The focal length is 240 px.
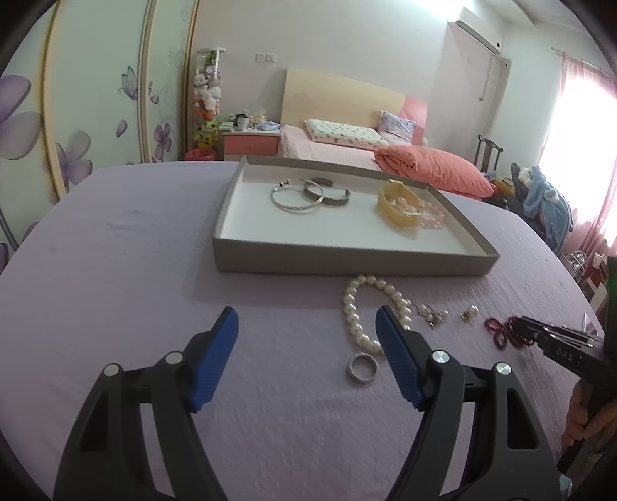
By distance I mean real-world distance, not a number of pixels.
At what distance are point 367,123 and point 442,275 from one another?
2.239m

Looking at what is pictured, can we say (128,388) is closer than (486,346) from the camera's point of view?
Yes

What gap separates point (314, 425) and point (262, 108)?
7.467 feet

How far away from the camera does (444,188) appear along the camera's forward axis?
1.176 metres

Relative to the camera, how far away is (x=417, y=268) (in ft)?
0.714

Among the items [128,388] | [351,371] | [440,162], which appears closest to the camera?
[128,388]

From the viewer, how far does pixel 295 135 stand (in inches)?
67.61

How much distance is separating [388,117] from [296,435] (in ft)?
7.892

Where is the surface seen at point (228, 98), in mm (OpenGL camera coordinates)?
(-705, 1382, -1720)

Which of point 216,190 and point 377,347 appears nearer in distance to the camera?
point 377,347

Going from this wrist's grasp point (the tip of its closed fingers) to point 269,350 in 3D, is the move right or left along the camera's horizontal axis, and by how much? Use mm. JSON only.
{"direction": "left", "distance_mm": 25}

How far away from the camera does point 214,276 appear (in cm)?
18.9

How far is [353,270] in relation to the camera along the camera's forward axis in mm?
208

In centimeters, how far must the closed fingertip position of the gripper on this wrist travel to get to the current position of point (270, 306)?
5.4

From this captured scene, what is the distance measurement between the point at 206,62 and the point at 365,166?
1.549 metres

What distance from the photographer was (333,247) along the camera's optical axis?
7.36 inches

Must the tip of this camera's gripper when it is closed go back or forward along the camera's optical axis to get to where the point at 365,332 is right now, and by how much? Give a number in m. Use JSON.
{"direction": "forward", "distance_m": 0.040}

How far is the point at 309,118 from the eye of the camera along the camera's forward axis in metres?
1.924

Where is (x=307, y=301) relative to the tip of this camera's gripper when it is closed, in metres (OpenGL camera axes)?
(0.000, -0.004, -0.056)

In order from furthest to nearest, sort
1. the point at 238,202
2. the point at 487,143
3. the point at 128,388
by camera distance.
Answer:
the point at 487,143 > the point at 238,202 > the point at 128,388

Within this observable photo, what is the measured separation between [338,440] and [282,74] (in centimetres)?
231.2

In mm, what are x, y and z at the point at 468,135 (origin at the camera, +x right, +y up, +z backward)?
(2086, 1505, -2275)

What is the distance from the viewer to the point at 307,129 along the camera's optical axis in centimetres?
180.3

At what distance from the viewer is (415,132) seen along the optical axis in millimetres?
2101

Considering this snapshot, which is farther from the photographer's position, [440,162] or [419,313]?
[440,162]

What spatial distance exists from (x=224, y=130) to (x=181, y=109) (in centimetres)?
49.9

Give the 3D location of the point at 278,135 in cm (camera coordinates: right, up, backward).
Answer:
(-23.2, 92.5, -172.4)
